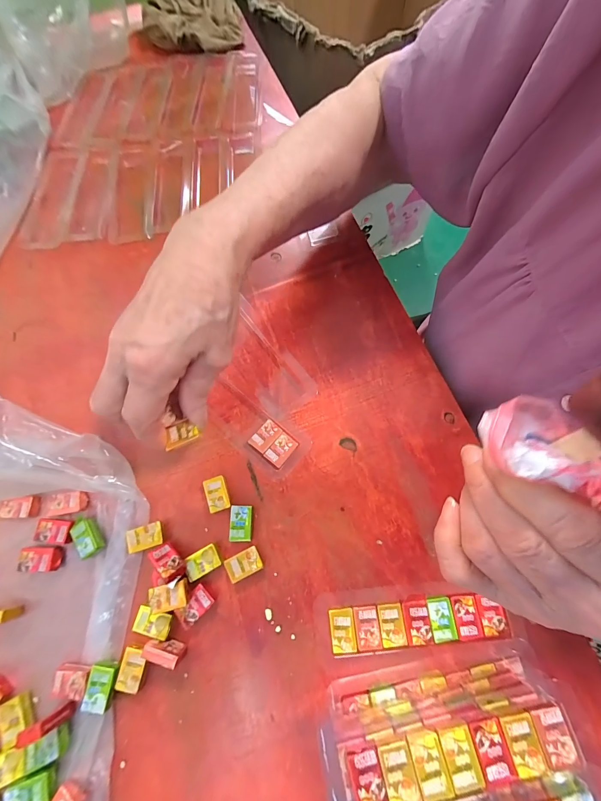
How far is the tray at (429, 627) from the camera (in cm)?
21.4
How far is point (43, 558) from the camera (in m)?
0.23
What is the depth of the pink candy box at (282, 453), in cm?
25.2
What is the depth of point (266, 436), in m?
0.25
